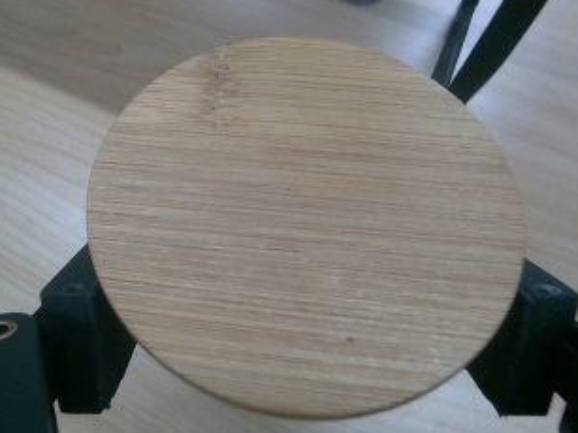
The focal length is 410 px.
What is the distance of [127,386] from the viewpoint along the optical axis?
19.2 centimetres

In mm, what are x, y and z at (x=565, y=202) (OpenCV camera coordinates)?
(172, -9, 272)

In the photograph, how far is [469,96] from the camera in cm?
20.4

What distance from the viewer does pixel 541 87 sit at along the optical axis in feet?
1.03

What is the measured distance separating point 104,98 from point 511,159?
272mm

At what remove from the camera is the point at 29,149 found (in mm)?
241

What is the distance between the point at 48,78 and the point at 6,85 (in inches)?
1.09

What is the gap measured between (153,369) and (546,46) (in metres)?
0.37

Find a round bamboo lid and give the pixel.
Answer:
(305, 223)

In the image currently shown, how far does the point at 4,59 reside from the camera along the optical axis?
27.0 centimetres

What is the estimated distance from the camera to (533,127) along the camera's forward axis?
11.66 inches

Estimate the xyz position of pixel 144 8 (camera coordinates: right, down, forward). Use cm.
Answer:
(-11.3, -16.3, 30.8)

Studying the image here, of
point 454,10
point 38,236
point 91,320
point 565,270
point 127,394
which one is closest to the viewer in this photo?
point 91,320

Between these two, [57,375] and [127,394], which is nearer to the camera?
[57,375]

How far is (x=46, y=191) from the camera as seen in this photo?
23.1cm

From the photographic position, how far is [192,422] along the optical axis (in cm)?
18.9

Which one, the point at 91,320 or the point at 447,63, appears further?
the point at 447,63

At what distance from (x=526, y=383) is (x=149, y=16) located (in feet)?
1.08
